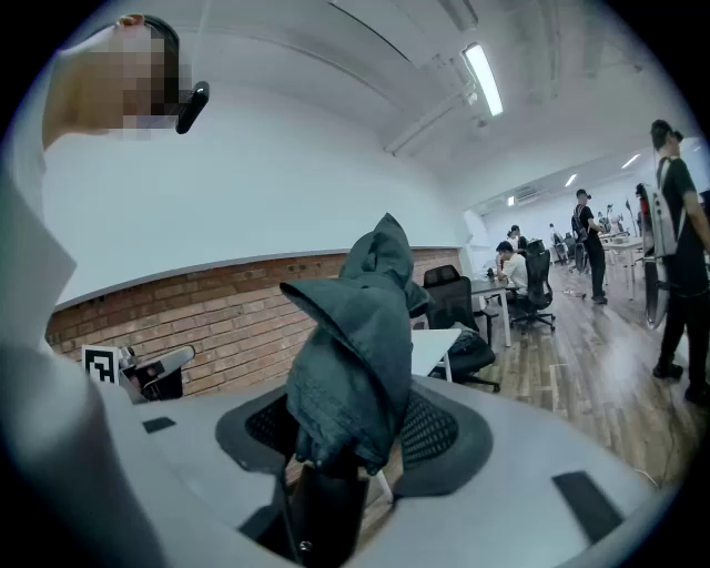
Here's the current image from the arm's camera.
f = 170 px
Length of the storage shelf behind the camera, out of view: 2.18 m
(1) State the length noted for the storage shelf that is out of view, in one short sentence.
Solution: The storage shelf is noted as 2.18 m long.
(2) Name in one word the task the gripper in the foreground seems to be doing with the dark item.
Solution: Grasping
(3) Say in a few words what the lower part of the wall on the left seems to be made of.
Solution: Reddish-brown brick
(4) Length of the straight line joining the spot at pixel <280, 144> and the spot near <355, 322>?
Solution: 137.2 cm
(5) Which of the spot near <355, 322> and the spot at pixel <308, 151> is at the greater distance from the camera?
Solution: the spot at pixel <308, 151>
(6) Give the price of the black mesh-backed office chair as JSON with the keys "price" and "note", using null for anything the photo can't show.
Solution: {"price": null, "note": "can't tell the chair's price from the photo"}
